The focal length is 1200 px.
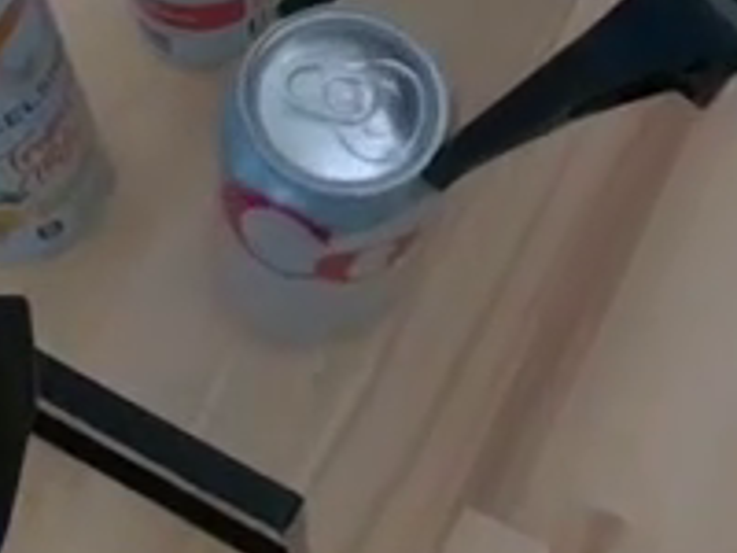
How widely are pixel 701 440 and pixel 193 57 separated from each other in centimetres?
29.2

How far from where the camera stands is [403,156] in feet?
0.96

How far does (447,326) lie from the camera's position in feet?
1.86

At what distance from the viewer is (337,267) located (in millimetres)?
321

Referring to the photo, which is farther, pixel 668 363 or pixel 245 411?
pixel 668 363

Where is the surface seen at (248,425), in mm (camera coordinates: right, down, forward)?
(-39, 48, 398)

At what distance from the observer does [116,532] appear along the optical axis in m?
0.53

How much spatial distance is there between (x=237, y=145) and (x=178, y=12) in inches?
4.77

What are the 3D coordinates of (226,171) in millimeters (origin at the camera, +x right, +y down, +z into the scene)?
(-36, -27, 306)

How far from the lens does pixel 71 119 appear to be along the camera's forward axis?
1.183 feet

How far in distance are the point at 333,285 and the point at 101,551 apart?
0.25m

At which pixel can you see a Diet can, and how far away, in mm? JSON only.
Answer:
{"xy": [329, 178], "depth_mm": 290}

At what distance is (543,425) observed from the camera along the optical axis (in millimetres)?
551

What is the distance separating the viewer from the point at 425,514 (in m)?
0.54

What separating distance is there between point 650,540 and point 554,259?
135 mm

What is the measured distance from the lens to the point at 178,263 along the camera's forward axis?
1.363 ft

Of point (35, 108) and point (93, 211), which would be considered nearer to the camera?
point (35, 108)

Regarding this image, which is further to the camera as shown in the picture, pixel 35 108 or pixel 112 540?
pixel 112 540
